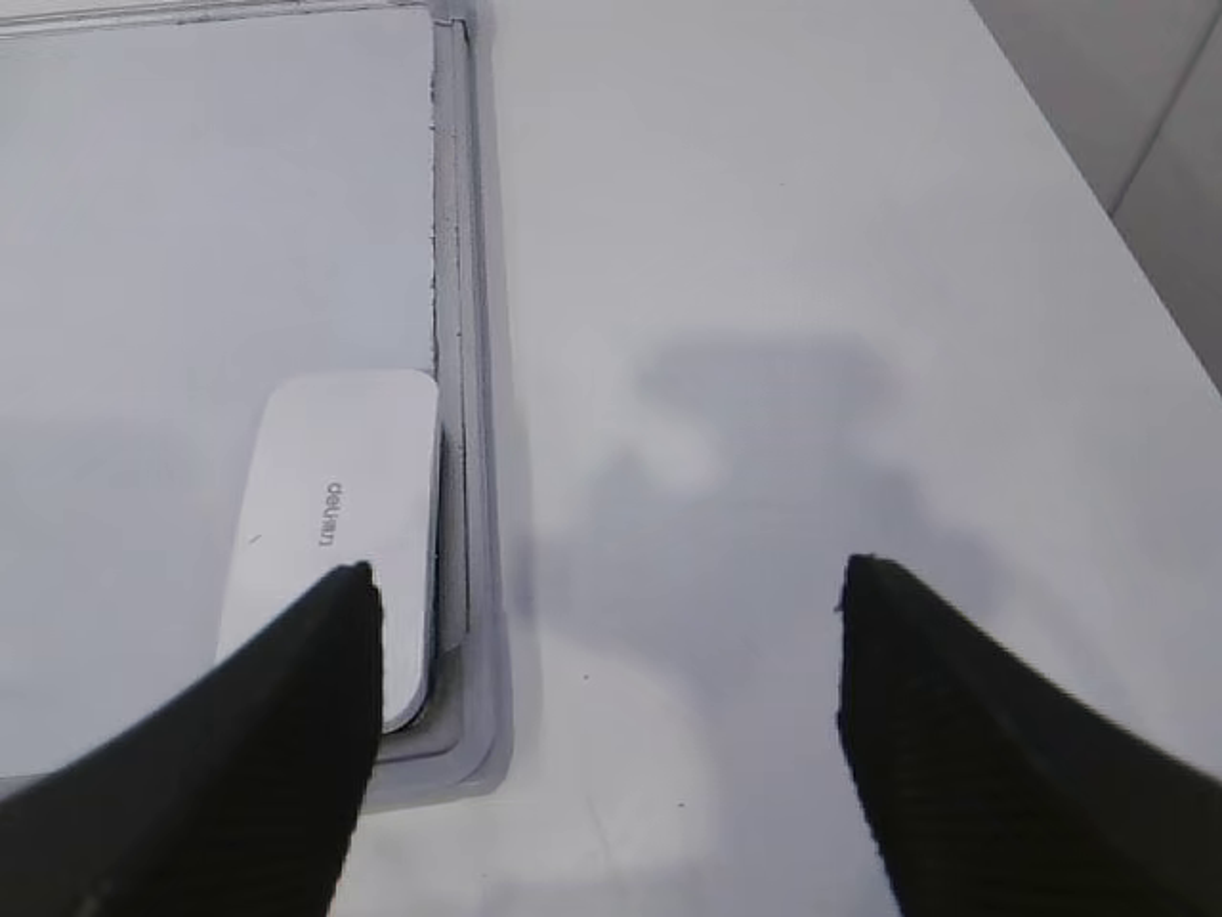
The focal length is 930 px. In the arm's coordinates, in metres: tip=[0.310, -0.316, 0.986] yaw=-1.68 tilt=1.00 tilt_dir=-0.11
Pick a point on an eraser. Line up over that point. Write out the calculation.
Eraser: at (335, 537)
Where the gripper would land: (598, 853)
Gap right in the image: about -0.083 m
Gap up in the image: about 0.088 m
Image right, in the arm's axes = (cos(yaw), sin(yaw)) = (cos(-1.68), sin(-1.68)) = (-0.109, -0.994)
Image up, in the arm's axes = (-sin(yaw), cos(yaw)) = (0.994, -0.109)
Move = gap right * image right + gap up * image up = -0.083 * (-0.109, -0.994) + 0.088 * (0.994, -0.109) = (0.097, 0.073) m
Target = tip + move = (0.310, -0.316) + (0.097, 0.073) = (0.407, -0.243) m
Distance to move = sqrt(0.097^2 + 0.073^2) = 0.121 m
Already lined up (within 0.02 m)? 0.121 >= 0.02, so no
